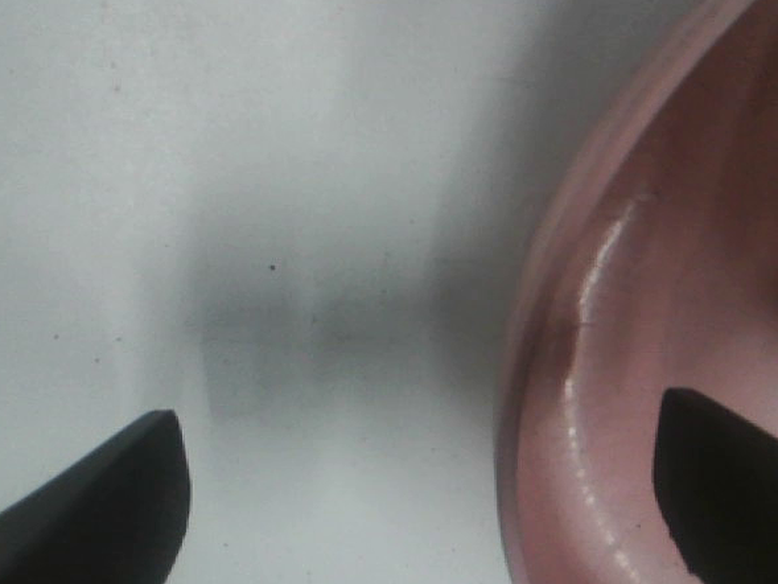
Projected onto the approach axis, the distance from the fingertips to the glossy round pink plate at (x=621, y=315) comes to 1.8 cm.
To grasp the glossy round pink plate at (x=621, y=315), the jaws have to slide right.
